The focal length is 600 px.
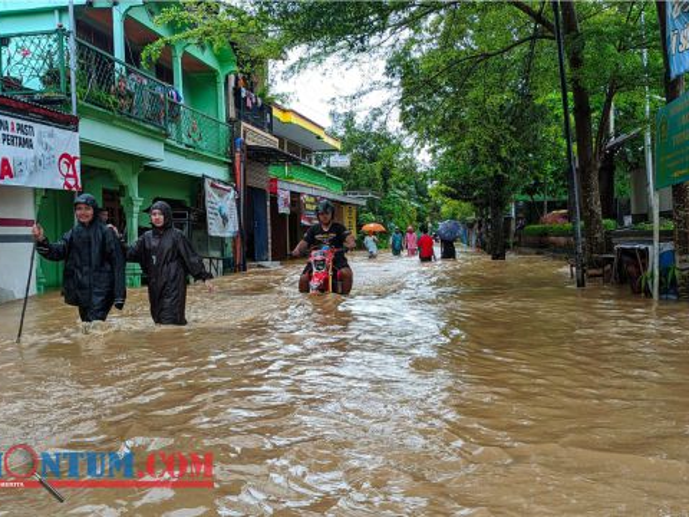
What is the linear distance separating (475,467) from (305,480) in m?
0.80

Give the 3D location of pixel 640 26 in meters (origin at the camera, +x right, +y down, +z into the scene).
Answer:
(5.41, -4.23, 11.08)

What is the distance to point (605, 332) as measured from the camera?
6.53 metres

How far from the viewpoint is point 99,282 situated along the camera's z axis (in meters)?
6.41

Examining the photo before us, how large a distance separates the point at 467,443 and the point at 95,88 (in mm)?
10869

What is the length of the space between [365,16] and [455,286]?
592cm

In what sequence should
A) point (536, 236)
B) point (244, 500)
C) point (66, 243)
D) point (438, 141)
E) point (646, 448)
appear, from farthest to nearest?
point (536, 236) > point (438, 141) > point (66, 243) > point (646, 448) > point (244, 500)

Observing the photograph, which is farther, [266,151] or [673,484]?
[266,151]

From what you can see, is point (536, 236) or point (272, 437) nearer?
point (272, 437)

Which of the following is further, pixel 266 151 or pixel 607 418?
pixel 266 151

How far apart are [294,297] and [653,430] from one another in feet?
24.2

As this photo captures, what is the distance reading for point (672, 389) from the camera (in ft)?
13.4

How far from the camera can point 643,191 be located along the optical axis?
24.6 meters

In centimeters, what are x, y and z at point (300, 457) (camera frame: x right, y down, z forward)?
(-22, 98, 299)

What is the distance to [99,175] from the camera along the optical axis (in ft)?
48.8

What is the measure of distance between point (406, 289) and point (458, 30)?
5.55m

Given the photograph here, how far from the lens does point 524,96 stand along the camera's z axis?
14367 mm

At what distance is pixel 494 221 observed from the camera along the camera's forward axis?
86.0ft

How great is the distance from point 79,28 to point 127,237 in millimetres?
5188

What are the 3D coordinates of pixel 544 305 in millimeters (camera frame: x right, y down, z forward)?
(3016, 703, 9131)

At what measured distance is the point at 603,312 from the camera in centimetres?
814

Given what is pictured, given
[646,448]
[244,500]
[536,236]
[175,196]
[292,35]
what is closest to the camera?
[244,500]

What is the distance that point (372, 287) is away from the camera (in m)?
12.6
